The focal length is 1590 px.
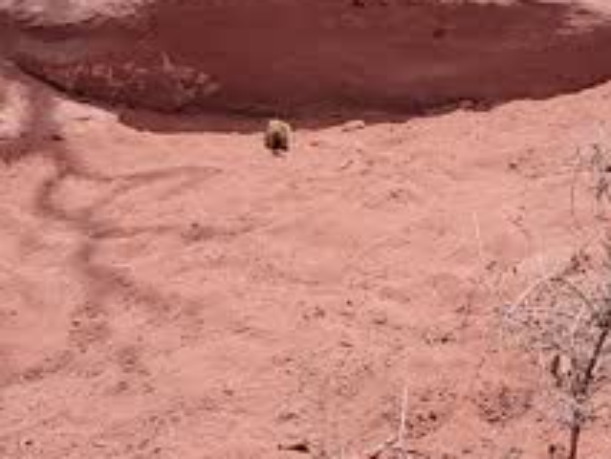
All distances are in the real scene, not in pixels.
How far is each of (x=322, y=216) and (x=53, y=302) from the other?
25.8 inches

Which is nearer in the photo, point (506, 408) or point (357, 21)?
point (506, 408)

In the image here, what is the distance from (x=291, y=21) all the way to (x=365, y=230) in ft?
2.75

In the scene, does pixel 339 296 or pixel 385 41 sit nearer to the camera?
pixel 339 296

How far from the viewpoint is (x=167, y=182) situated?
154 inches

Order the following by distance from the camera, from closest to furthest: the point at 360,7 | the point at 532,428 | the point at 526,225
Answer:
1. the point at 532,428
2. the point at 526,225
3. the point at 360,7

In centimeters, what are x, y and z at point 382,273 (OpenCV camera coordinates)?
(17, 10, 344)

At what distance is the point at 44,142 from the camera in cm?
409

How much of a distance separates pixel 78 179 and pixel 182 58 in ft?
1.67

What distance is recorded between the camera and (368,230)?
3.61m

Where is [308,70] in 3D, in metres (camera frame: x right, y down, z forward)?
(0.01, -0.42, 4.22)

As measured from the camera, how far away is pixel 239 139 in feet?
13.4

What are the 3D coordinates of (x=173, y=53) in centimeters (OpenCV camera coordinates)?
(-35, -47, 424)

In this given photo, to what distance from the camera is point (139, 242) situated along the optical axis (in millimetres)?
3658

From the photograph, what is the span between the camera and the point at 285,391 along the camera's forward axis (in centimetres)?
310

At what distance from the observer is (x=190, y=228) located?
370 centimetres

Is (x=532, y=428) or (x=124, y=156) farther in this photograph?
(x=124, y=156)

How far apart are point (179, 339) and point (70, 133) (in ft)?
3.31

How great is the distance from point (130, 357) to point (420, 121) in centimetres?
119

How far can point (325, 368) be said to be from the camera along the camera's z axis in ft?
10.4

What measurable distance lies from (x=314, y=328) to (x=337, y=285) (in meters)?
0.17

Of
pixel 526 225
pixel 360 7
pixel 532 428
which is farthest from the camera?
pixel 360 7

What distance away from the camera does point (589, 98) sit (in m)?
4.06
